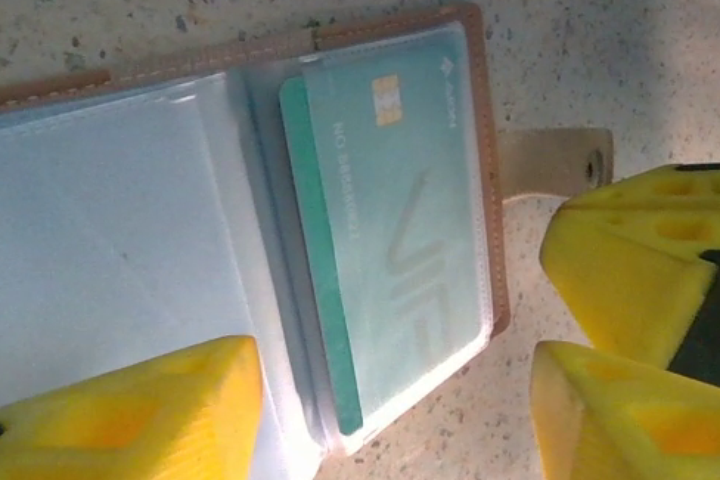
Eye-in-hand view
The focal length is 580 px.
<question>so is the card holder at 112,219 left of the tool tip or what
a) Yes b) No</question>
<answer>a</answer>
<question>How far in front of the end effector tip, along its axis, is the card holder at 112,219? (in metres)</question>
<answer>0.015 metres</answer>
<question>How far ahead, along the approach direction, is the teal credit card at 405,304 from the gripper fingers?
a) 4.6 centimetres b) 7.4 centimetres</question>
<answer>a</answer>
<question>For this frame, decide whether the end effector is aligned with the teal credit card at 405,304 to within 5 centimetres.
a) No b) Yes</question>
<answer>b</answer>
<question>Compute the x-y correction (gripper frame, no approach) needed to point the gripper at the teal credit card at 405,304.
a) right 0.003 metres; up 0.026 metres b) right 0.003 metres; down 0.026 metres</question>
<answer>b</answer>
